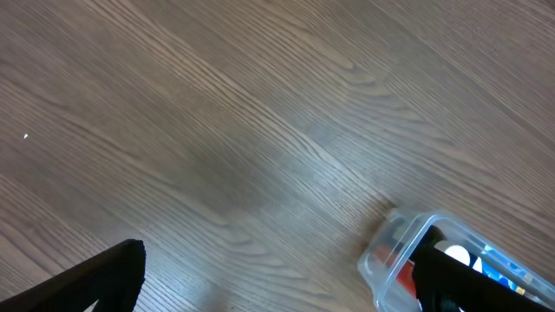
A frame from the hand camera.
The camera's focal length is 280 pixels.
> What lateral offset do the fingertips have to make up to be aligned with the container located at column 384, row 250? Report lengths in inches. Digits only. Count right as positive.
6.0
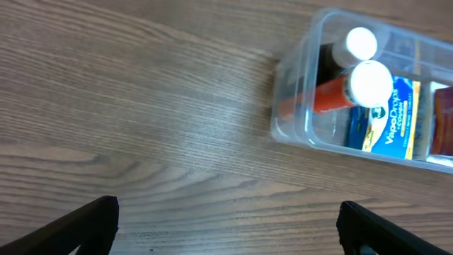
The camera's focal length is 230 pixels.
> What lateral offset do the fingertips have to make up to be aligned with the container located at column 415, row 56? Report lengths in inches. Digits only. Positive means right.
8.4
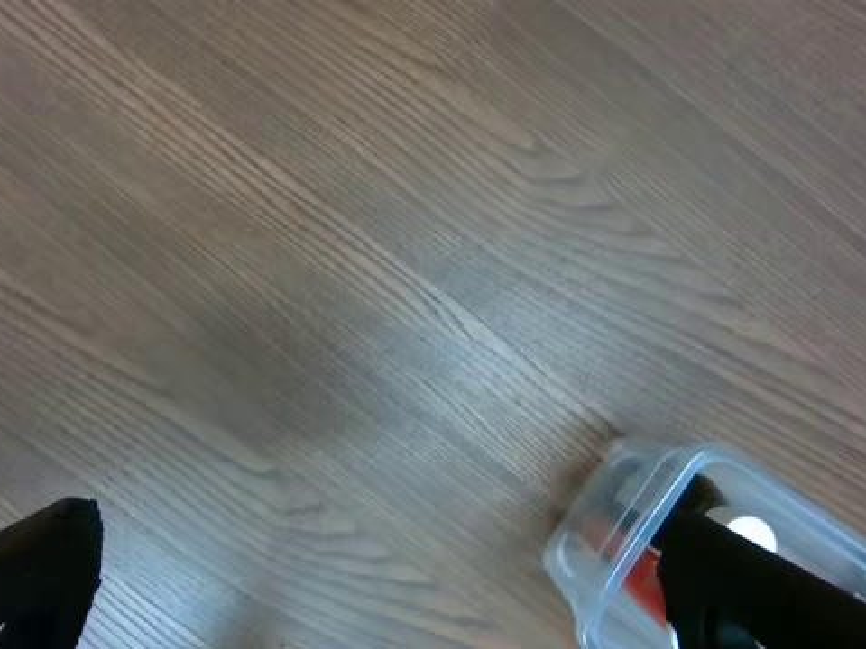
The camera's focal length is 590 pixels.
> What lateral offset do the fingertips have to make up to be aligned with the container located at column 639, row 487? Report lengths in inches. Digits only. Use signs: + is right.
7.1
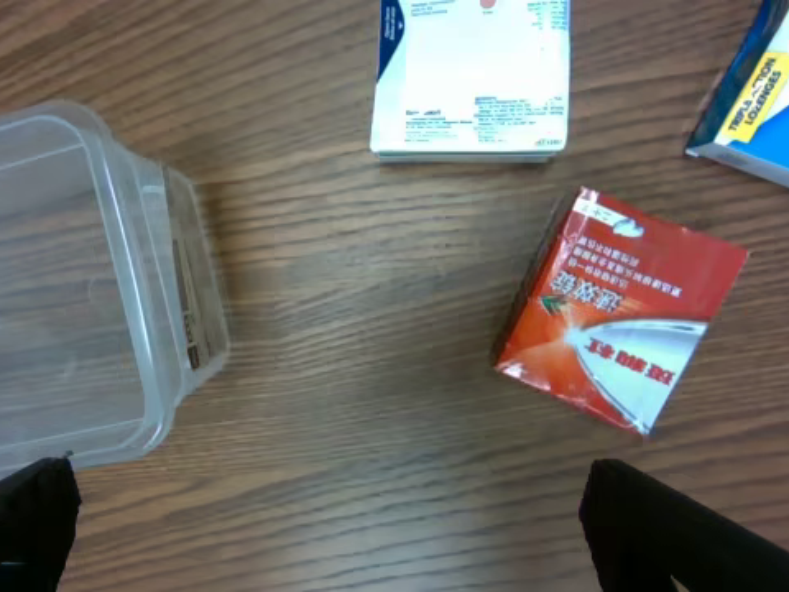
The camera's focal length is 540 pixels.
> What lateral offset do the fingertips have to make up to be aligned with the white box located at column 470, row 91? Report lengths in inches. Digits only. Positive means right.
2.4
